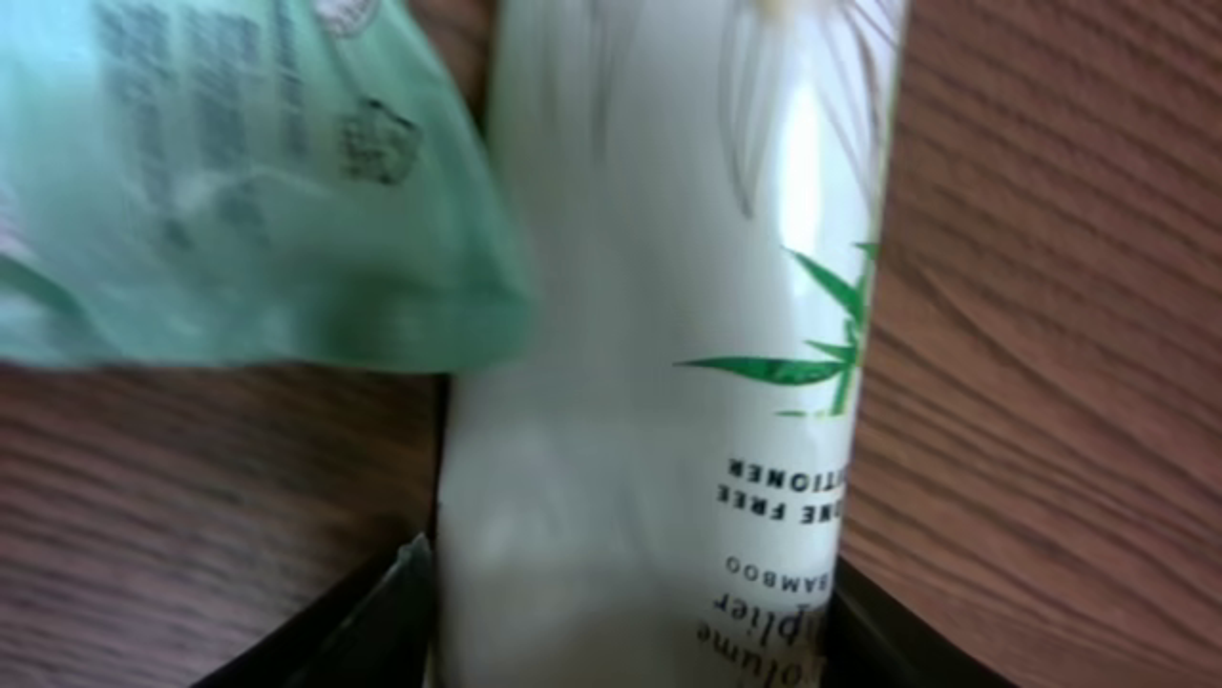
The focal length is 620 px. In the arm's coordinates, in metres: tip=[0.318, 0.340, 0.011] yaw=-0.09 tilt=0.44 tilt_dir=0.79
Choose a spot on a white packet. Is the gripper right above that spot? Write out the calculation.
White packet: pixel (646, 455)
Going straight down, the gripper lands at: (603, 568)
Gap right in the picture ≈ 0.002 m
Gap up in the picture ≈ 0.021 m
Picture right, in the arm's axes = (cos(yaw), sin(yaw)) = (cos(-0.09), sin(-0.09)) = (0.996, -0.090)
Picture up, in the arm's axes = (-sin(yaw), cos(yaw)) = (0.090, 0.996)
Move = gap right × picture right + gap up × picture up = 0.002 × (0.996, -0.090) + 0.021 × (0.090, 0.996) = (0.004, 0.021) m
Goal = tip + move = (0.318, 0.340) + (0.004, 0.021) = (0.322, 0.361) m
Distance to move = √(0.004² + 0.021²) = 0.021 m
Lined up (within 0.02 m)? 0.021 ≥ 0.02, so no
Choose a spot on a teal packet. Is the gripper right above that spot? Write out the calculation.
Teal packet: pixel (252, 211)
Going straight down, the gripper lands at: (603, 568)
Gap right in the picture ≈ -0.048 m
Gap up in the picture ≈ 0.053 m
Picture right, in the arm's axes = (cos(yaw), sin(yaw)) = (cos(-0.09), sin(-0.09)) = (0.996, -0.090)
Picture up, in the arm's axes = (-sin(yaw), cos(yaw)) = (0.090, 0.996)
Move = gap right × picture right + gap up × picture up = -0.048 × (0.996, -0.090) + 0.053 × (0.090, 0.996) = (-0.043, 0.057) m
Goal = tip + move = (0.318, 0.340) + (-0.043, 0.057) = (0.275, 0.397) m
Distance to move = √((-0.043)² + 0.057²) = 0.071 m
Lined up (within 0.02 m)? 0.071 ≥ 0.02, so no
